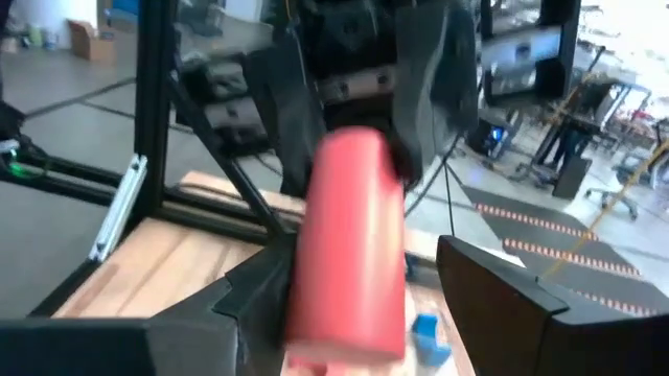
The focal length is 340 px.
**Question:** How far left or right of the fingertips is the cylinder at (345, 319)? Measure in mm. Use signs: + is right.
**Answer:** -9

